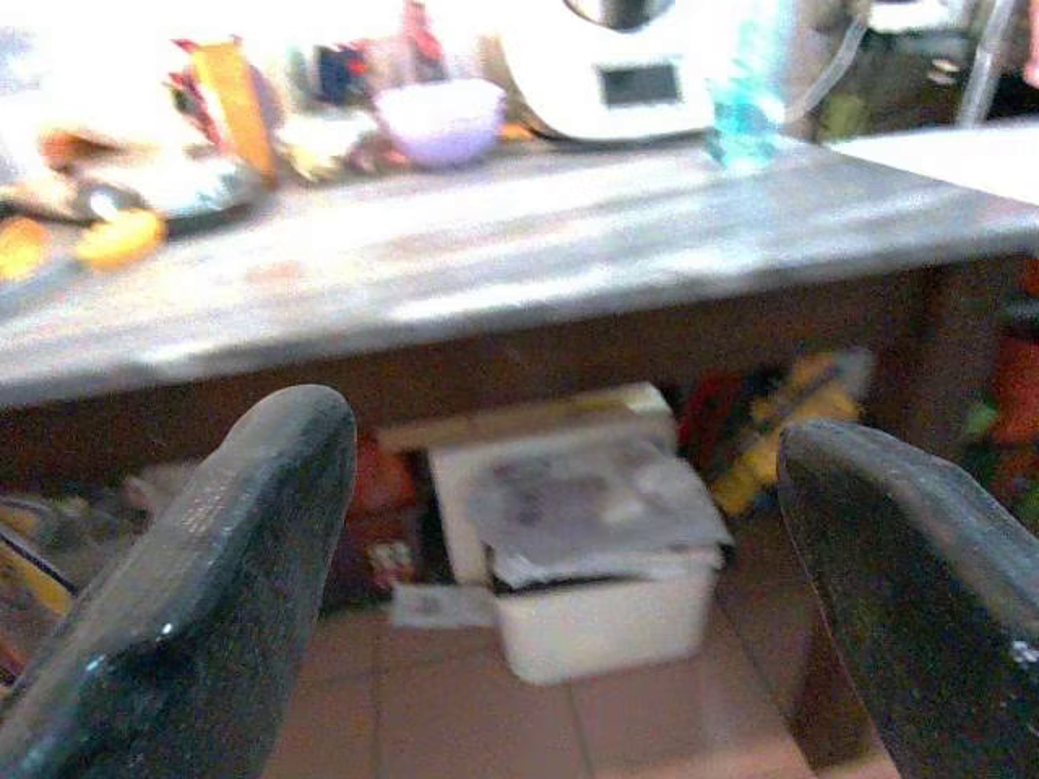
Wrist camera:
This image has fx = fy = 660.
### Would the bowl seen at column 445, row 122 be narrow enough to fit between fingers spread 9 cm apart? Answer yes or no.
No

### Picture-wise, is the bowl seen at column 445, row 122 up or down from the white box seen at column 569, row 632?
up

